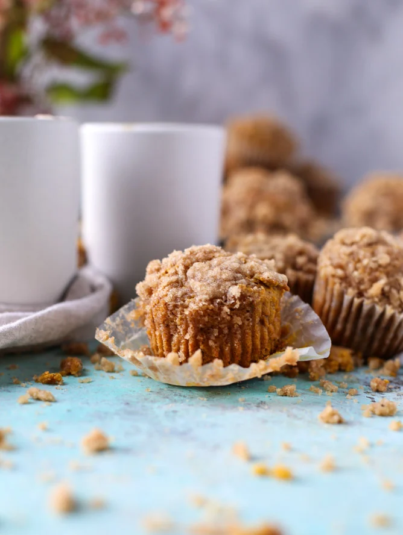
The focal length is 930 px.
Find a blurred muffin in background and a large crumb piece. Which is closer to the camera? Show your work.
Blurred muffin in background: pixel (265, 203), depth ≈ 67.2 cm
Large crumb piece: pixel (380, 408), depth ≈ 40.3 cm
Comparison: 40.3 < 67.2
Answer: large crumb piece
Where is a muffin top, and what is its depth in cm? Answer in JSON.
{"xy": [207, 278], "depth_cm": 42.8}
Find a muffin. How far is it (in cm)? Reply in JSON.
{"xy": [212, 306], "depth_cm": 41.6}
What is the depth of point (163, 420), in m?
0.39
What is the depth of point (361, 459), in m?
0.36
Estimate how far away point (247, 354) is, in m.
0.42
